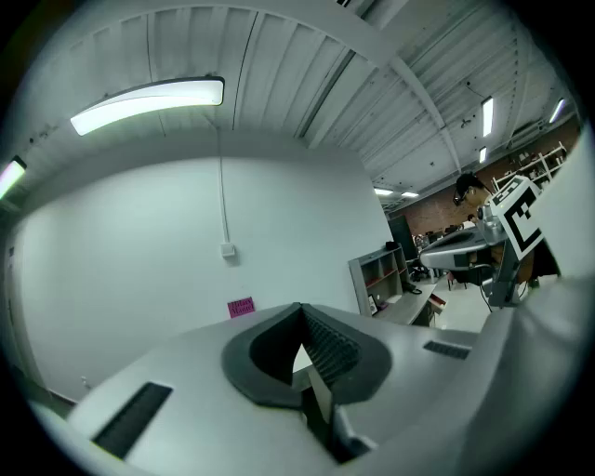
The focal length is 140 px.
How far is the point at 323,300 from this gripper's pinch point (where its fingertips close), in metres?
1.08

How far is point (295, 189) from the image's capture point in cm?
124.7

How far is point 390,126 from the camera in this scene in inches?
58.59

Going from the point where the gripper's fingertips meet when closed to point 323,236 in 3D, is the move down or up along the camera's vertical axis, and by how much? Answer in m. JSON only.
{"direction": "up", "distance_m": 0.063}

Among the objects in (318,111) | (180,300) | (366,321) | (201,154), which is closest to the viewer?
(366,321)

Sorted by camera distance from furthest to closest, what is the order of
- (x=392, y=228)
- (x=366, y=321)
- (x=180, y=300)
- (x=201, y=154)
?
(x=392, y=228), (x=201, y=154), (x=180, y=300), (x=366, y=321)

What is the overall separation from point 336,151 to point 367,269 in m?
1.59

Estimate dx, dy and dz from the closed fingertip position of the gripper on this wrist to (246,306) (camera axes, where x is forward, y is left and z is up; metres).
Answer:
(0.697, 0.332, -0.382)

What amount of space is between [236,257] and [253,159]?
0.88 m

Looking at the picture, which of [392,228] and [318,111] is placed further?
[392,228]

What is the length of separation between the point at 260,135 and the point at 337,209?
1135 millimetres

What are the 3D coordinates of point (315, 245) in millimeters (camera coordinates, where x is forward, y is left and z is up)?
(1179, -148, -70)

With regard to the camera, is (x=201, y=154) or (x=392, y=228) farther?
(x=392, y=228)

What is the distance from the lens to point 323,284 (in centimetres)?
111.1

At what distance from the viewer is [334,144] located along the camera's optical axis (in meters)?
1.76

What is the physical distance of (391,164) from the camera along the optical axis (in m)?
2.50

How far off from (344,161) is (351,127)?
463 mm

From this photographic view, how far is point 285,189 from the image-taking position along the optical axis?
3.959 ft

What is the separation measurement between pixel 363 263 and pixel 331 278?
13.00 inches

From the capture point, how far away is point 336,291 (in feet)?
3.76

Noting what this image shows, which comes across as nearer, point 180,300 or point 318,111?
point 180,300

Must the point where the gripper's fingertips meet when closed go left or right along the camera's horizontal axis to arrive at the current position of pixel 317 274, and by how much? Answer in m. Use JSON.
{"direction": "right", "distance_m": 0.150}

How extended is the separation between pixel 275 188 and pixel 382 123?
5.853 feet

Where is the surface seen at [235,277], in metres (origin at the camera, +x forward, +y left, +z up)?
(0.864, 0.412, -0.264)

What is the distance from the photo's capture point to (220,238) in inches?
34.95

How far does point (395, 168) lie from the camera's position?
2689 mm

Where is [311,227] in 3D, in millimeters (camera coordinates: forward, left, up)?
(1213, -120, 90)
